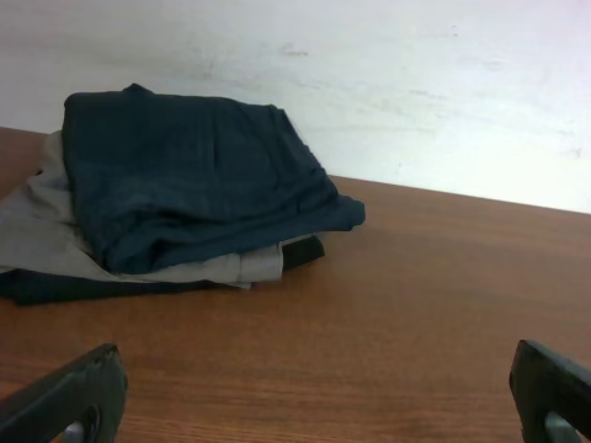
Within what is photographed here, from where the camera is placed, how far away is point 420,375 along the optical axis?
311mm

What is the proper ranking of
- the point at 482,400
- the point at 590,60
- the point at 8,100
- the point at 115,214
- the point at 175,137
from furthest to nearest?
1. the point at 8,100
2. the point at 590,60
3. the point at 175,137
4. the point at 115,214
5. the point at 482,400

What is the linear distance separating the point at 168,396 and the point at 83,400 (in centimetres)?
21.3

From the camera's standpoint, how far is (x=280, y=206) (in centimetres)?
40.8

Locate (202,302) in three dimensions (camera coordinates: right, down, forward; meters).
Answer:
(-0.081, 0.071, 0.357)

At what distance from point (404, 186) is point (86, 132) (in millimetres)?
445

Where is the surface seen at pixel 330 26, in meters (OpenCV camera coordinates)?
(0.048, -0.263, 0.535)

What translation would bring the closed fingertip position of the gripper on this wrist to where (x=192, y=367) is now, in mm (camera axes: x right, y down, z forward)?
(-80, 72, 201)

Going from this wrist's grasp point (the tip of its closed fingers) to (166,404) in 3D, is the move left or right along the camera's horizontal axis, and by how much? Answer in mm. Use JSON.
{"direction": "left", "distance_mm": 90}

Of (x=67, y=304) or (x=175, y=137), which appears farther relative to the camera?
(x=175, y=137)

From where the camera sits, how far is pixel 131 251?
1.033 feet

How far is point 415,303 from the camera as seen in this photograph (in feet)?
1.275

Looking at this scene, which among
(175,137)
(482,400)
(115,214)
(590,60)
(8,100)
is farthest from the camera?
(8,100)

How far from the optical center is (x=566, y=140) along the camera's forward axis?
0.579 m

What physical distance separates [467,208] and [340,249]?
0.252 metres

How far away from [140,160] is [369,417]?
0.322m

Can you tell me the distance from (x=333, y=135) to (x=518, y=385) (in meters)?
0.547

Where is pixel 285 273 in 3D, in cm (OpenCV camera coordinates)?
(-1.0, 5.3, 40.5)

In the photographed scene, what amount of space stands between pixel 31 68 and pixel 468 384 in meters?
0.683

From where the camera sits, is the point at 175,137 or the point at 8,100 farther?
the point at 8,100

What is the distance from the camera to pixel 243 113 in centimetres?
51.4

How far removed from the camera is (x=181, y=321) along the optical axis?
33.4 cm

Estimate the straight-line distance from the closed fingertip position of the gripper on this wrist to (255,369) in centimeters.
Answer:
22.2

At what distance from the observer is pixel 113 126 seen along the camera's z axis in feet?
1.476

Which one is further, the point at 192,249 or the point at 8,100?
the point at 8,100

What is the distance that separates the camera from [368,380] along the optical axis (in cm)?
30.2

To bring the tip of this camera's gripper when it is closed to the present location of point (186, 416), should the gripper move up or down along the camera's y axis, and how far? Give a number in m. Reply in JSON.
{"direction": "down", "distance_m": 0.092}
